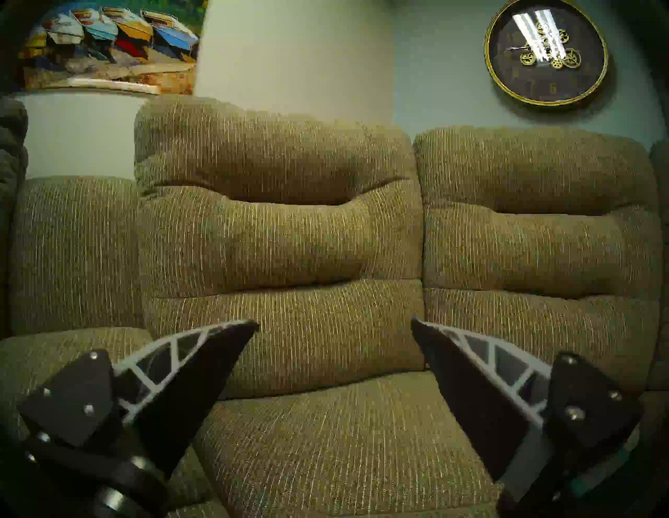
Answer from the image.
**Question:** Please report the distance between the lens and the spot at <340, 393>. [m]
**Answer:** 0.47 meters.

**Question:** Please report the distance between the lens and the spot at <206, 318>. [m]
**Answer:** 0.46 meters.

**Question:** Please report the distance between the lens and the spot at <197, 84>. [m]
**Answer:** 0.83 meters.

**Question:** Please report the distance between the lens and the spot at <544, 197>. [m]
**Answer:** 0.56 meters.

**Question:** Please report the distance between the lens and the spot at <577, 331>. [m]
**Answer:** 0.44 meters.

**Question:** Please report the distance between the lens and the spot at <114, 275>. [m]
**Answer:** 0.47 meters.

